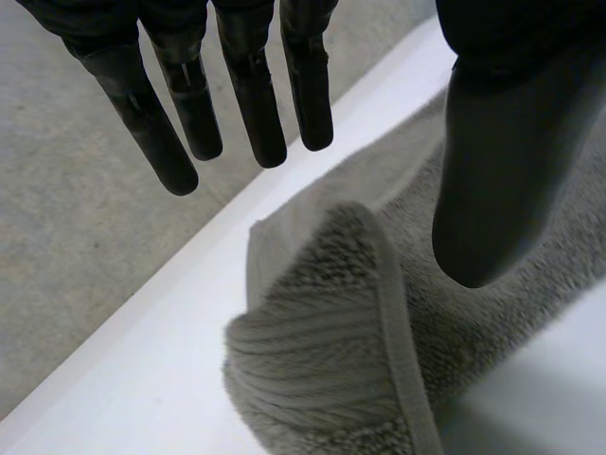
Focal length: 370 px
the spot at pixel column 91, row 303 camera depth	24 in
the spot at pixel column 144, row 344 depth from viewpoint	16 in
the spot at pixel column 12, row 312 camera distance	22 in
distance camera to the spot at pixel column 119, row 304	25 in
